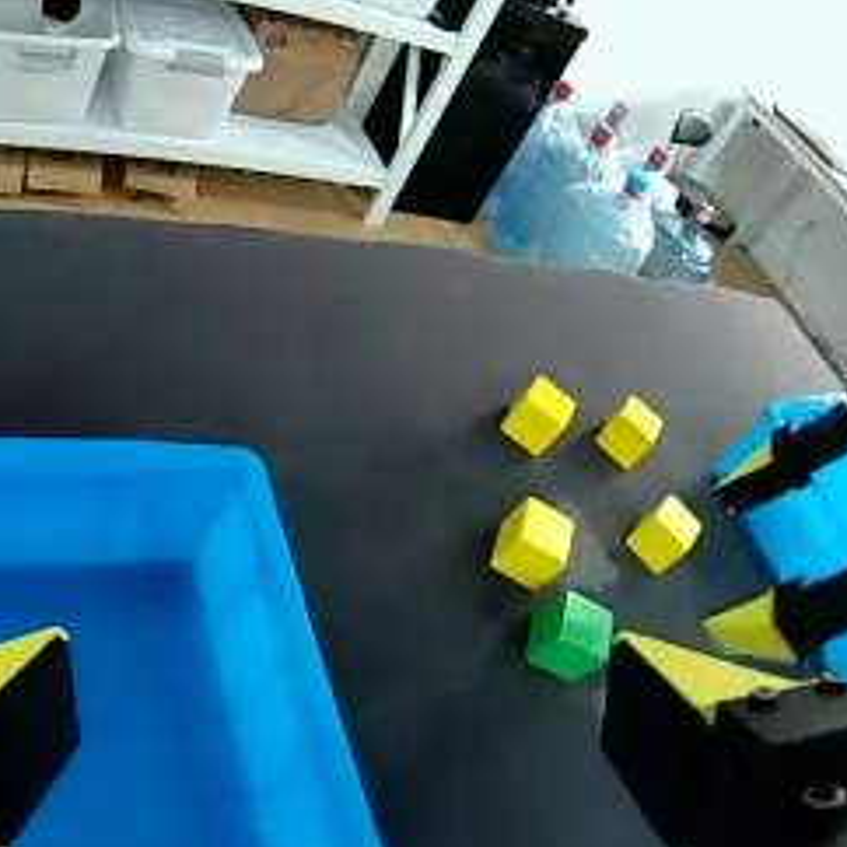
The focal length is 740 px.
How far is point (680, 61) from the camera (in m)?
2.393
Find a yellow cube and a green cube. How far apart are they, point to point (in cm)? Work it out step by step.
Yellow cube: at (533, 537), depth ≈ 34.7 cm
Green cube: at (572, 631), depth ≈ 31.8 cm
Difference across the image ≈ 4.2 cm
Depth difference = 34.7 - 31.8 = 2.9 cm
Straight-line distance = √(difference across the image² + depth difference²) = √(4.2² + 2.9²) = 5.1 cm
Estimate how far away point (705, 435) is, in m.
0.539
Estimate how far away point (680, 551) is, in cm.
39.1
